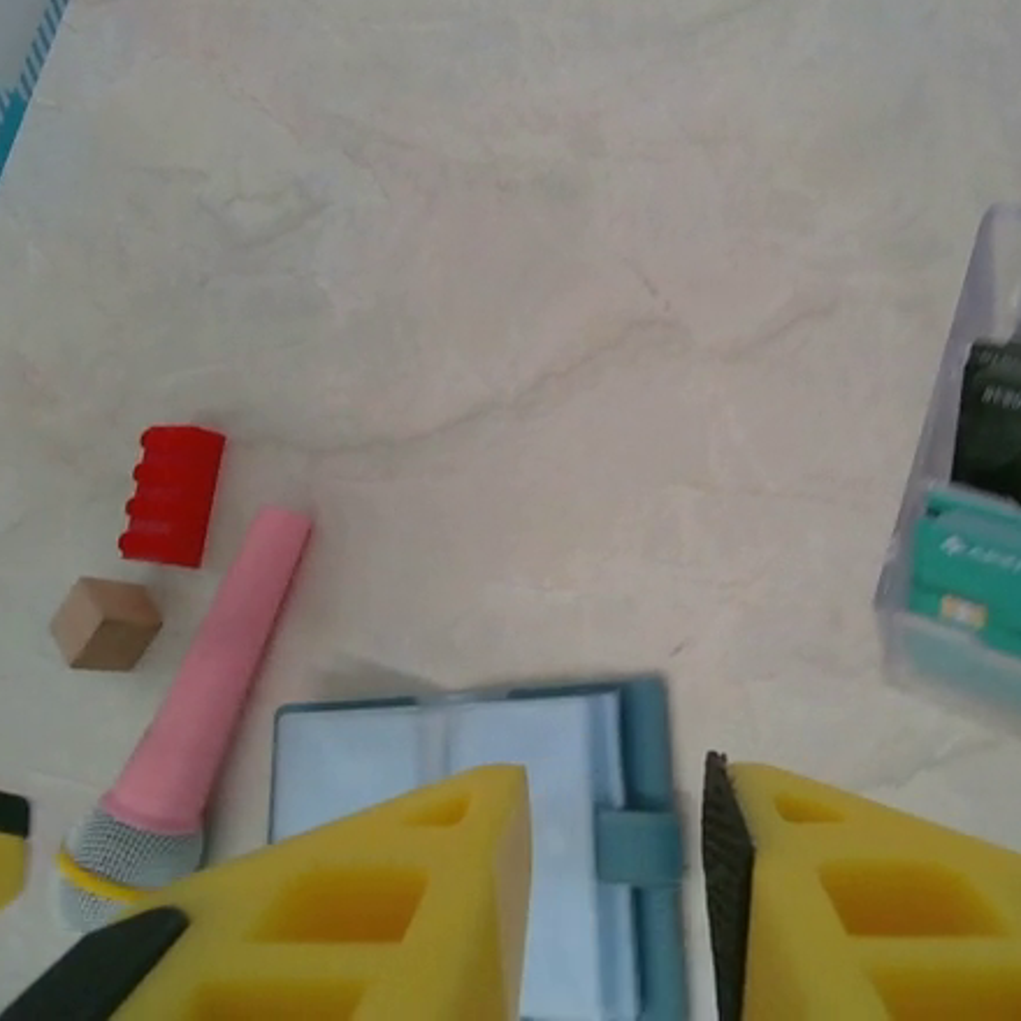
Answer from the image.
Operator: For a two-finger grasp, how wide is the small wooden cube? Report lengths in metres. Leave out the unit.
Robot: 0.045
